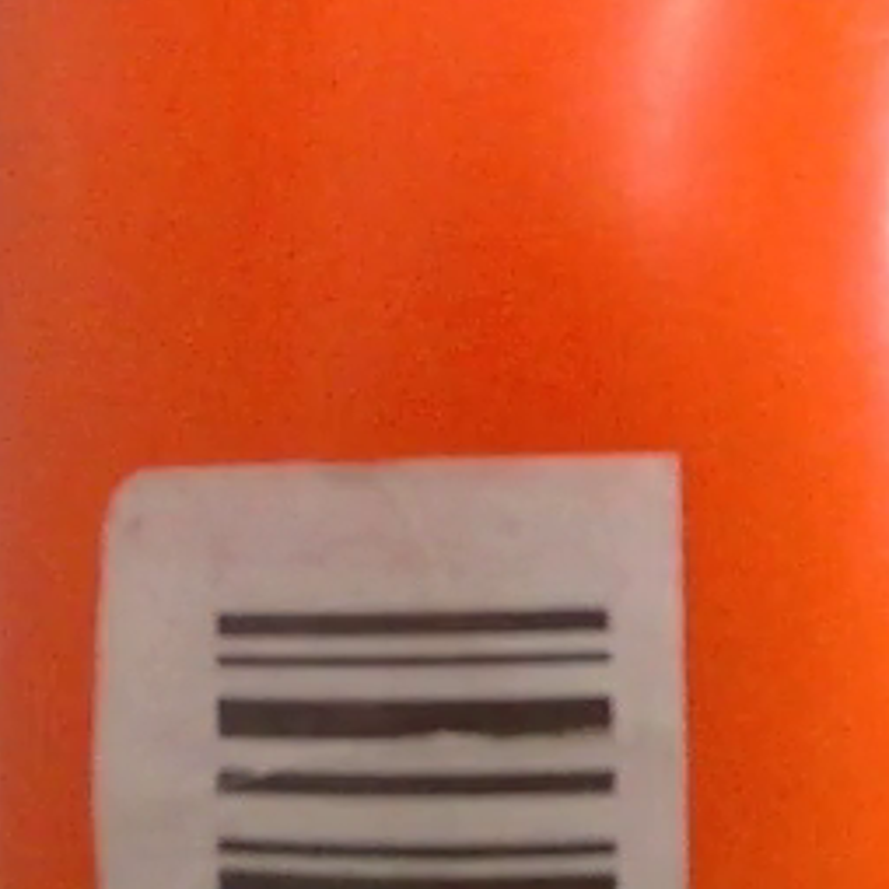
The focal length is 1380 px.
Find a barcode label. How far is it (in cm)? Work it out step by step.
Location: (390, 778)
Edge pixels: (99, 842), (680, 835)
Span in pixels = √((680 - 99)² + (842 - 835)²) = 581 px
True span ≈ 2.0 cm
Depth = focal length × true span / span in pixels = 1380 × 2.0 / 581 = 4.8 cm
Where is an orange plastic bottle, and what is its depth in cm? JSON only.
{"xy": [523, 698], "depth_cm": 4.5}
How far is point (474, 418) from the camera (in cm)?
4.4
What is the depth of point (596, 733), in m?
0.045
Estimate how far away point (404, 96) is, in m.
0.044
